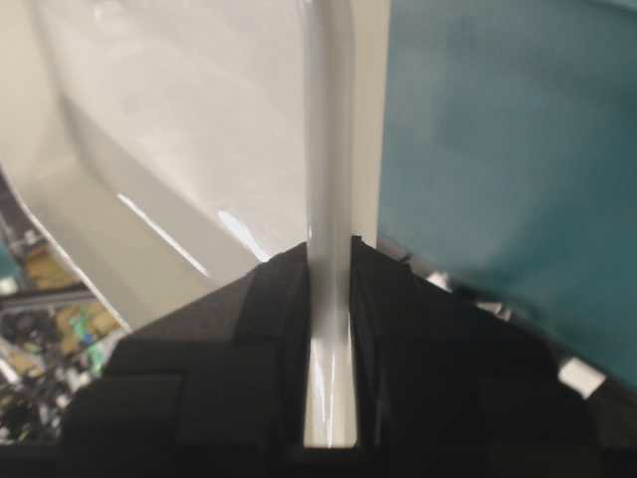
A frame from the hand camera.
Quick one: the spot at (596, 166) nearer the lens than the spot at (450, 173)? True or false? true
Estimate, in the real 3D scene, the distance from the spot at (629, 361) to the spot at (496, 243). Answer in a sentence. The spot at (629, 361) and the spot at (496, 243) are 13.9 cm apart.
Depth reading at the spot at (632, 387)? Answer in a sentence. In this image, the depth of the spot at (632, 387) is roughly 51.5 cm.
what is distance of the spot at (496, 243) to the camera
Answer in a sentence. The spot at (496, 243) lies at roughly 55.5 cm from the camera.
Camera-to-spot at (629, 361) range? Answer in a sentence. The z-distance from the camera to the spot at (629, 361) is 50.4 cm.
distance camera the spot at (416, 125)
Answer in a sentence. The image puts the spot at (416, 125) at a depth of 56.2 cm.
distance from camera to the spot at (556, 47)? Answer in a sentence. In camera coordinates, the spot at (556, 47) has a depth of 42.5 cm.
